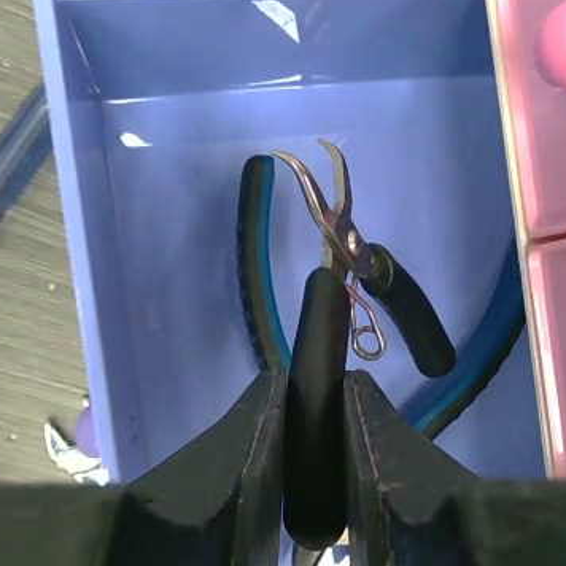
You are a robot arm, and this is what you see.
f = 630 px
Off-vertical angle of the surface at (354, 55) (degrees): 1
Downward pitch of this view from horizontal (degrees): 80
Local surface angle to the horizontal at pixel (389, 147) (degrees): 2
